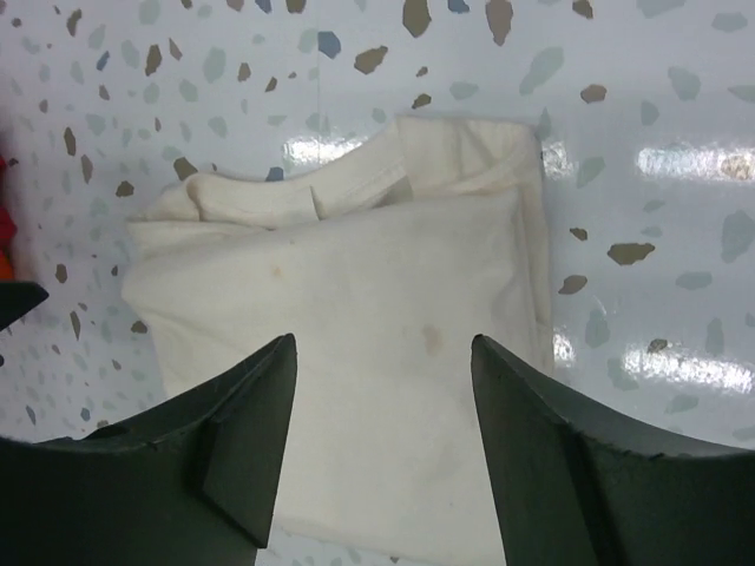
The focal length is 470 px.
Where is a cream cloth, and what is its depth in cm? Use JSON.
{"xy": [392, 254], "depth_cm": 23.1}
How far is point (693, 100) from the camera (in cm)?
19.1
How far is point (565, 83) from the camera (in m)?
0.21
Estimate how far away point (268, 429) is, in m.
0.11
